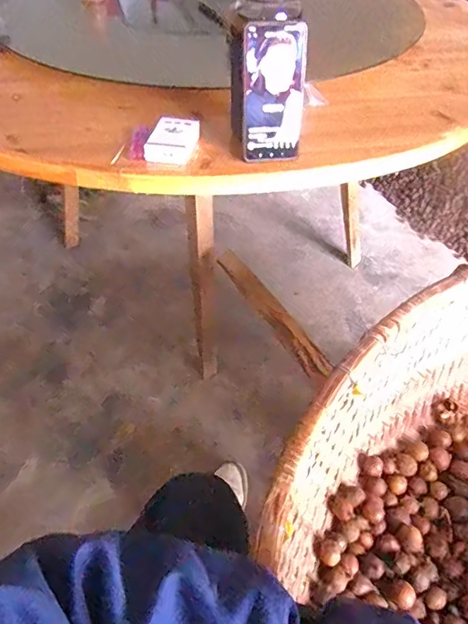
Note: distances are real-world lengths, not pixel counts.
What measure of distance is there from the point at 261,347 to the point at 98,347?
450mm

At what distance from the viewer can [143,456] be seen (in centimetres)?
111.2

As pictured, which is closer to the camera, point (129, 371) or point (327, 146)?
point (327, 146)

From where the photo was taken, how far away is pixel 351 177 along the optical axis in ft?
2.19

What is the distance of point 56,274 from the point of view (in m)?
1.48

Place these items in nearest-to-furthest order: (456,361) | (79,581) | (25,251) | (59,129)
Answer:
1. (79,581)
2. (456,361)
3. (59,129)
4. (25,251)

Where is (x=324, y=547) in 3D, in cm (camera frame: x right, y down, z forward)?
(9.5, 24.8, 49.6)

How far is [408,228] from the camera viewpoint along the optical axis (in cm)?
175.4

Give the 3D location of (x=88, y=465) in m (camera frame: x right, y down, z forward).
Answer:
(-0.337, 0.353, 1.085)

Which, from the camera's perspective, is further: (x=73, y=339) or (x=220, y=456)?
(x=73, y=339)

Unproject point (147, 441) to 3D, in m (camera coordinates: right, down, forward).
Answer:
(-0.207, 0.309, 1.126)

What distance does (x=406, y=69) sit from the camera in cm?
90.7

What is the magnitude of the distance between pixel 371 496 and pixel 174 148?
1.693ft

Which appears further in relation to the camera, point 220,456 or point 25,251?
point 25,251

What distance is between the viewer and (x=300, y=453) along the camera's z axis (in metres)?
0.45

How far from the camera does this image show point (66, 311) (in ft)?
4.55

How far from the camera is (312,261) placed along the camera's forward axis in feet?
5.13

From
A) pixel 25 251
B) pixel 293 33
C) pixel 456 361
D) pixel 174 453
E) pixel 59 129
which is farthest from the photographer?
pixel 25 251

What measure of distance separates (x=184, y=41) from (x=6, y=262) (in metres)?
0.87

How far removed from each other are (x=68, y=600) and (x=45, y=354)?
107.9 centimetres

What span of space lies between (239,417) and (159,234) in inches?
30.31

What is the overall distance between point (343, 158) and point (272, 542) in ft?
1.65

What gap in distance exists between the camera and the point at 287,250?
157.7cm
